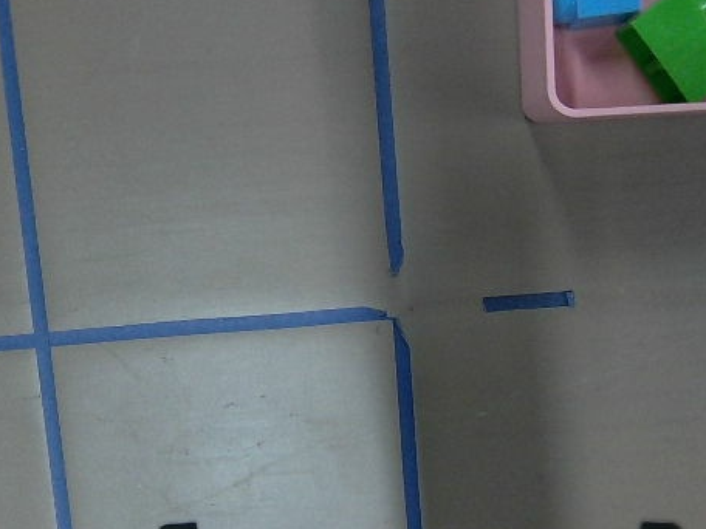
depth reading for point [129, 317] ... 48.1 centimetres.
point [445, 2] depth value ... 46.1 centimetres.
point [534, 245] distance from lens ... 47.2 centimetres.
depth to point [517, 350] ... 47.7 centimetres.
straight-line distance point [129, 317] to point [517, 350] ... 26.0 centimetres.
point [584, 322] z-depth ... 47.5 centimetres.
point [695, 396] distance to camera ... 47.7 centimetres.
